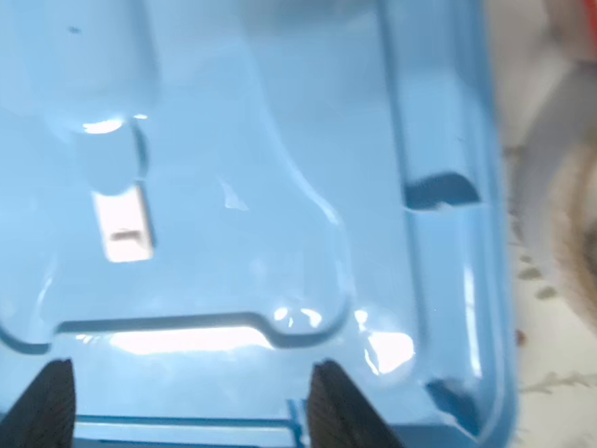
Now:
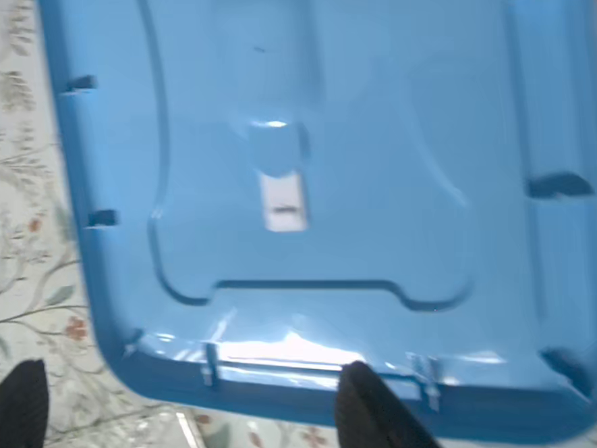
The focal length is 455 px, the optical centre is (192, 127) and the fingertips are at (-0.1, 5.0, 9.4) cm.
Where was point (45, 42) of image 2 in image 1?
out of view
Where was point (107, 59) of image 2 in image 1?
out of view
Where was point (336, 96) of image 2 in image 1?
[174, 88]
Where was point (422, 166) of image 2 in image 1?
[283, 173]
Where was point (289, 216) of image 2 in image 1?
[132, 242]
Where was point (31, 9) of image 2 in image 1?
out of view
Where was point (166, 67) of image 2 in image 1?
out of view
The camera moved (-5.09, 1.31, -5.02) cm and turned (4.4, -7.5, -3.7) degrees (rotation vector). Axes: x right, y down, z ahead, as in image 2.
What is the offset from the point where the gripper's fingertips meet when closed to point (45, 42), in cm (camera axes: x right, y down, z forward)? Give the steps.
Same point in image 1: out of view, so can't triangulate
Estimated depth ≈ 26.1 cm
Right of the camera ≈ -8.4 cm
Down from the camera ≈ -4.6 cm
Offset = (right, down, depth) - fingertips = (-8.4, -4.6, 26.1) - (-0.1, 5.0, 9.4) = (-8.3, -9.6, 16.7) cm
Between the fingers? no
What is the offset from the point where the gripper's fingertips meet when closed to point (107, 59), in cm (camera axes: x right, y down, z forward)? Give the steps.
Same point in image 1: out of view, so can't triangulate
Estimated depth ≈ 25.7 cm
Right of the camera ≈ -4.8 cm
Down from the camera ≈ -3.6 cm
Offset = (right, down, depth) - fingertips = (-4.8, -3.6, 25.7) - (-0.1, 5.0, 9.4) = (-4.7, -8.6, 16.3) cm
Between the fingers? no
